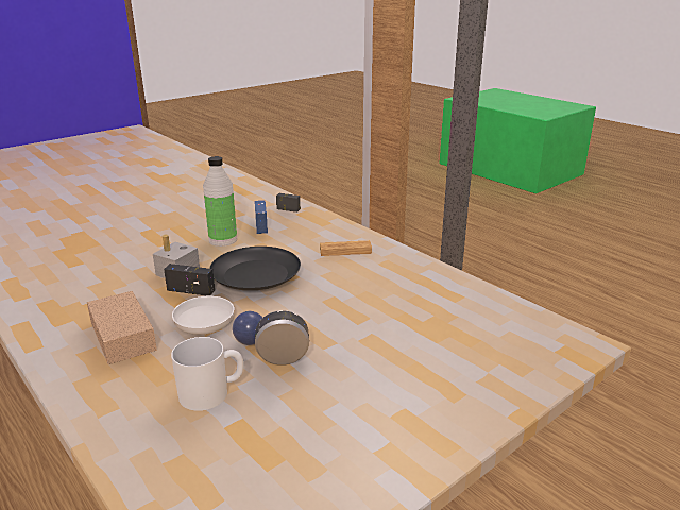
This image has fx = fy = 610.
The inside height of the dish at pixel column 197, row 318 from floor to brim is 15 millimetres.
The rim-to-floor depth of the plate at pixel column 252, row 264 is 20 millimetres.
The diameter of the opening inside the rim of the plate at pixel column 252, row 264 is 178 millimetres.
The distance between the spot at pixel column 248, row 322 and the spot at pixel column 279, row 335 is 76 millimetres.
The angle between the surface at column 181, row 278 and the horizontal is 90 deg.
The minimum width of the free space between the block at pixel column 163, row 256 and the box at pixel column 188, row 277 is 14 millimetres.
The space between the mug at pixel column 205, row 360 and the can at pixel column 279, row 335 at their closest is 45 millimetres.
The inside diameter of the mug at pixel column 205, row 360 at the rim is 70 millimetres.
